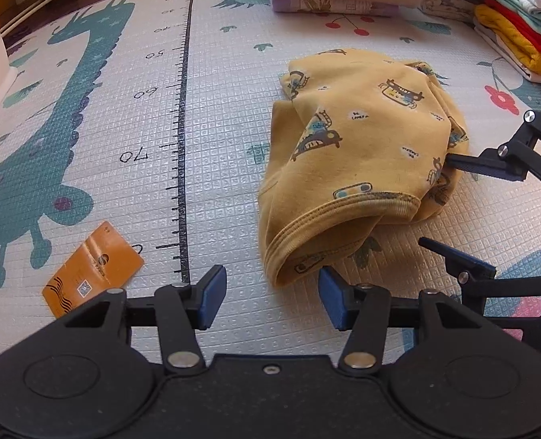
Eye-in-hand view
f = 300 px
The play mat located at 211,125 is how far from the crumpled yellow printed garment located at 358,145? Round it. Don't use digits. Sixteen centimetres
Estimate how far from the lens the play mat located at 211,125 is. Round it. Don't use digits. Twenty-seven centimetres
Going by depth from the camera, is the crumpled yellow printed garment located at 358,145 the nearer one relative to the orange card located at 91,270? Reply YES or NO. YES
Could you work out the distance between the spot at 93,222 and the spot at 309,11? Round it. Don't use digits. Forty-five centimetres
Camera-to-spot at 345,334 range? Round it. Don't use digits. Seventeen centimetres
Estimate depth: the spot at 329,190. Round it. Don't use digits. Sixteen centimetres
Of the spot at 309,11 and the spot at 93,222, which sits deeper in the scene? The spot at 309,11
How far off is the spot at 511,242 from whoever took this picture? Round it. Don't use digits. Nineteen centimetres
